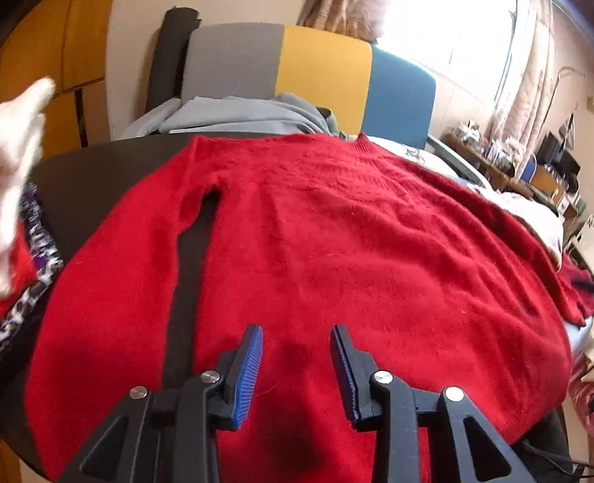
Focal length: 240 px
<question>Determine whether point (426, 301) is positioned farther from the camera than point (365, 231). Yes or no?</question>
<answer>No.</answer>
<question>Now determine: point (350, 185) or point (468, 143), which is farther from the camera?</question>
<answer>point (468, 143)</answer>
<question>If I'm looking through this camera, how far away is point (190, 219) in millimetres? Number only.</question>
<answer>215</answer>
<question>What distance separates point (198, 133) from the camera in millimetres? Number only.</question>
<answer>423</answer>
